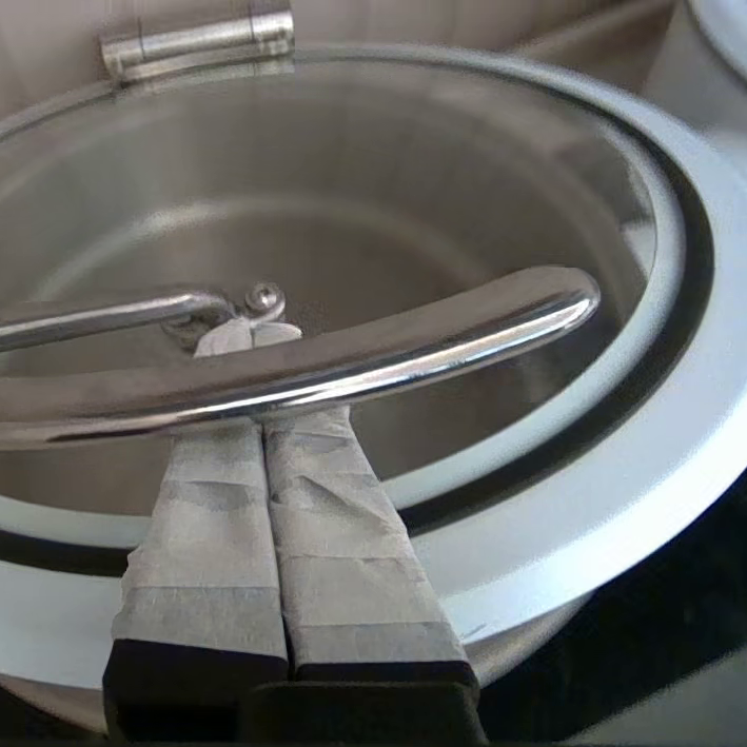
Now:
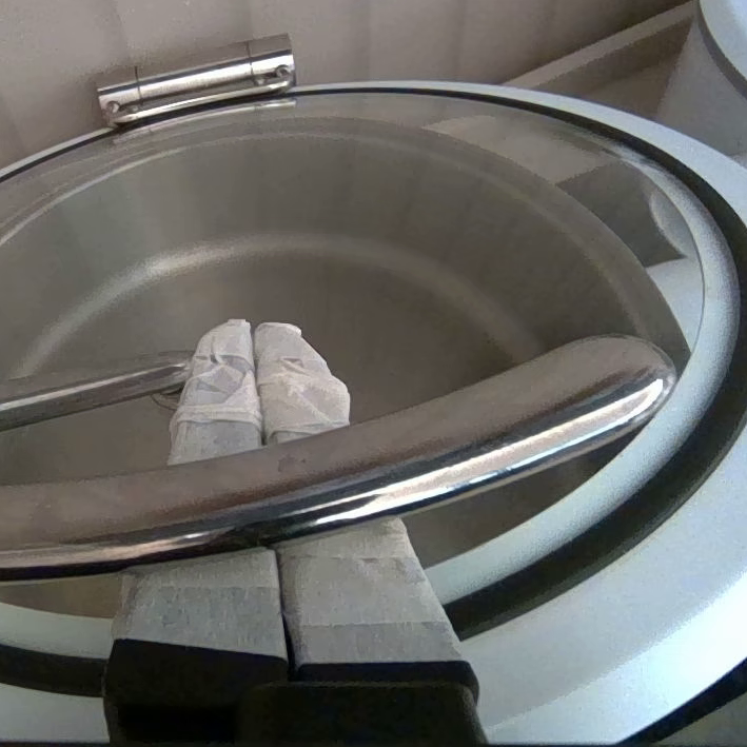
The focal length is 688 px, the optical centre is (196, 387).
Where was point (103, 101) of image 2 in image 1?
[108, 59]
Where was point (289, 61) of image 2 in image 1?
[288, 24]
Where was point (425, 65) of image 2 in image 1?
[421, 33]
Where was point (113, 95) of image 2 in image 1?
[117, 54]
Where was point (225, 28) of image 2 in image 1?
out of view
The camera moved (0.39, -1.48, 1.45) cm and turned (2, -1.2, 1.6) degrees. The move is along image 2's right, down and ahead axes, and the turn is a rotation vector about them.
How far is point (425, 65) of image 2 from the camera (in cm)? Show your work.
Same point in image 1: (421, 33)
Lens distortion: small
Corrected for the turn = (421, 33) rotated by (-2, 1.2, -1.6) degrees = (423, 54)
Parallax in y = 54 - 65 = -11 px
Pixels from centre = 54 - 387 = -333 px
Depth = (focal length * move down - pixels from centre * move ahead) / parallax = (688 * (-1.48) - (-333) * 1.45) / (-11) = (-1018.24 - (-482.85)) / (-11) = -535.39 / (-11) = 48.7 cm
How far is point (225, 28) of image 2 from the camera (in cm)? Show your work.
Same point in image 1: out of view, so can't triangulate
Estimated depth: about 41.0 cm
